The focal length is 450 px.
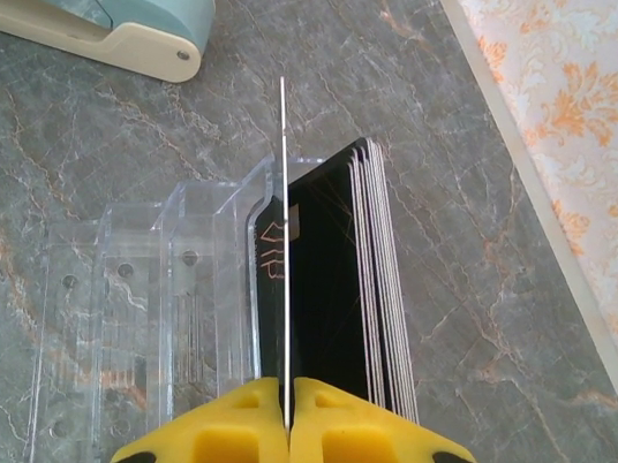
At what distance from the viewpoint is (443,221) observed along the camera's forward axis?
278mm

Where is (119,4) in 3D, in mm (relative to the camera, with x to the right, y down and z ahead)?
(-87, -104, 201)

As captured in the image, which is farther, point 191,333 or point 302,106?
point 302,106

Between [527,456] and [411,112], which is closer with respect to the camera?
[527,456]

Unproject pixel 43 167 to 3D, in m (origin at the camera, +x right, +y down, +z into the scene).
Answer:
(-0.127, -0.031, 0.210)

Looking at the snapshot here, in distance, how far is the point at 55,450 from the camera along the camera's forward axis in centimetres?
17.7

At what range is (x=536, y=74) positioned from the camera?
32.8 cm

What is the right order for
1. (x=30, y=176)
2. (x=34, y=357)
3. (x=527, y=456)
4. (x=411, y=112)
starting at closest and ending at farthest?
(x=34, y=357)
(x=30, y=176)
(x=527, y=456)
(x=411, y=112)

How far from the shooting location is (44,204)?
205 mm

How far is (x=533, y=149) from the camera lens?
0.34m

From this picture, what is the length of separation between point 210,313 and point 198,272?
0.069ft

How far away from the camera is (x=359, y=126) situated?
0.917ft

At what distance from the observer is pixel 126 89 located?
0.24m

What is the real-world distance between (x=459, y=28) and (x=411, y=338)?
0.24m

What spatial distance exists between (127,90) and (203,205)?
2.97 inches

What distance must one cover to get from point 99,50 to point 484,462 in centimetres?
29.4

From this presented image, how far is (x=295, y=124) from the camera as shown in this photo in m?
0.26

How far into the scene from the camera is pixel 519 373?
0.860 ft

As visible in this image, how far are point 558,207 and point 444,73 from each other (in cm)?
12.9

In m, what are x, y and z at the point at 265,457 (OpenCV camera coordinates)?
(-0.006, 0.032, 0.062)

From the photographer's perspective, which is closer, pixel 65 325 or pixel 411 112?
pixel 65 325

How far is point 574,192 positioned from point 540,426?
16.1 cm

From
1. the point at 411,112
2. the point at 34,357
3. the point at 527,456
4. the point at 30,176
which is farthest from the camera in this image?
the point at 411,112
